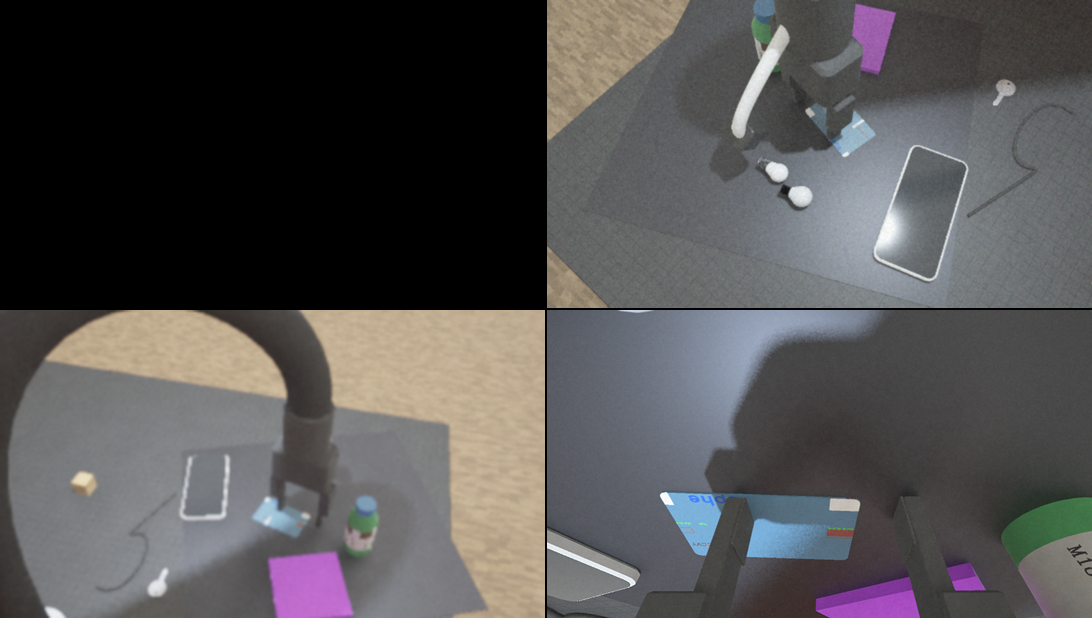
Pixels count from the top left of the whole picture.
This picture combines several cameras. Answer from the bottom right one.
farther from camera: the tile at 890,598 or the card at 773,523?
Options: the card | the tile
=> the tile
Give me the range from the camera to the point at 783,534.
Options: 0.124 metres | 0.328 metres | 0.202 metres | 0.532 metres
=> 0.124 metres
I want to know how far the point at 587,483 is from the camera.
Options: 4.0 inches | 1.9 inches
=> 4.0 inches
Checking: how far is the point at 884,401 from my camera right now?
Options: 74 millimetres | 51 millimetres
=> 74 millimetres
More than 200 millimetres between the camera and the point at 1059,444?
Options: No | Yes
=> No
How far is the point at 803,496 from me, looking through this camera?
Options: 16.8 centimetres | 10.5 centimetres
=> 10.5 centimetres
